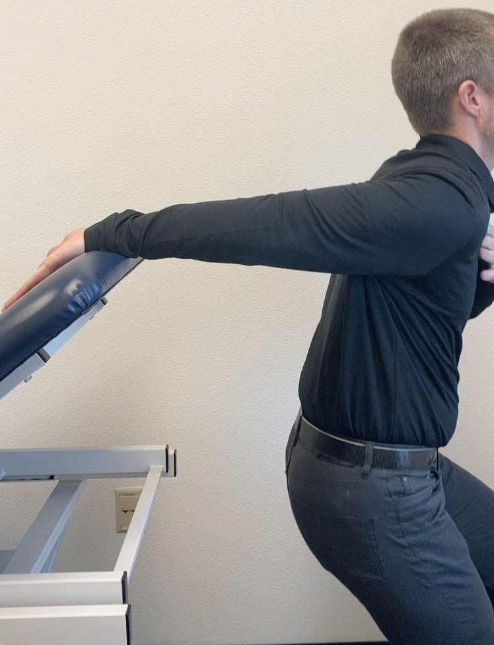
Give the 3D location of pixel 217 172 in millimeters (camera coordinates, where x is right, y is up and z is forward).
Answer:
(-73, 372, 1545)

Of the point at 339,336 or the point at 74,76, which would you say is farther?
the point at 74,76

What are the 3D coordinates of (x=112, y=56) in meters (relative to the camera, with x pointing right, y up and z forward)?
(-0.32, 0.64, 1.49)

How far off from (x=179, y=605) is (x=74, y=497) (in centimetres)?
65

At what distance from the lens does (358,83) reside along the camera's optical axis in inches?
60.8

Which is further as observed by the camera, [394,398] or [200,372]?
[200,372]

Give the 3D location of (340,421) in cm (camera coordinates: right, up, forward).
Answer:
(14, -15, 91)

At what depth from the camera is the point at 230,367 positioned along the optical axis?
160 cm

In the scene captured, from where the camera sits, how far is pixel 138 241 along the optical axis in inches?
32.8

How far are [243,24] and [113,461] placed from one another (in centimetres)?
106

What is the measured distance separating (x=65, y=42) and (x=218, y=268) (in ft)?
2.12

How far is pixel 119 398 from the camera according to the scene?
5.26 feet

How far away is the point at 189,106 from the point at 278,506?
1055 mm

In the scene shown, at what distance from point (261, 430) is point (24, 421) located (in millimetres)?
614

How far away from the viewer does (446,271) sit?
2.83ft

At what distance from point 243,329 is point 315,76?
65 cm

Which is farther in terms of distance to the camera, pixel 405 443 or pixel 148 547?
pixel 148 547

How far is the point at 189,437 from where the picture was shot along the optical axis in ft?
5.33

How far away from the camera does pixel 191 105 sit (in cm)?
152

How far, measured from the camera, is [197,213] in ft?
2.67

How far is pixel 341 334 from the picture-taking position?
94 cm
